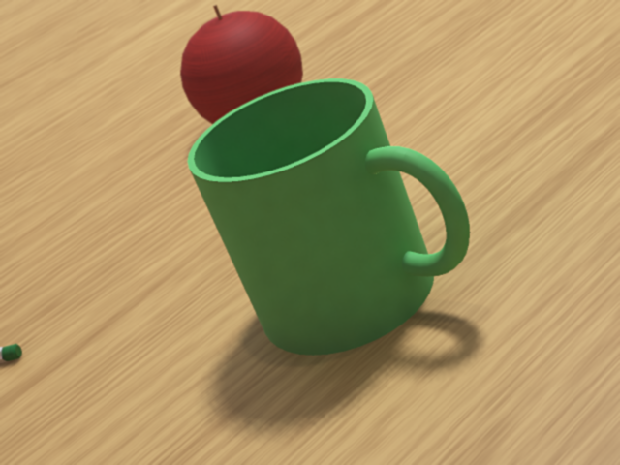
[request] Next: the spot at pixel column 59, row 332 or the mug located at column 324, row 215, which is closer to the camera?
[reply] The mug located at column 324, row 215
[request] How far off is the spot at pixel column 317, row 205 from whoever took this picture? I need it in cm. Say it as you would aloud.
[reply] Forty-four centimetres
[request] Give me the depth of the spot at pixel column 361, row 215. I need it in cm. Say it as you would aloud.
[reply] Forty-five centimetres
[request] How far back from the lens is the spot at pixel column 243, row 184? I need it in cm. Say it as you would aloud.
[reply] Forty-four centimetres
[request] Say which is nearer to the lens: the spot at pixel column 369, row 261 or the spot at pixel column 584, row 449.
[reply] The spot at pixel column 584, row 449
[request] Check: the spot at pixel column 437, row 264 nearer than 20 centimetres to camera?
[reply] No
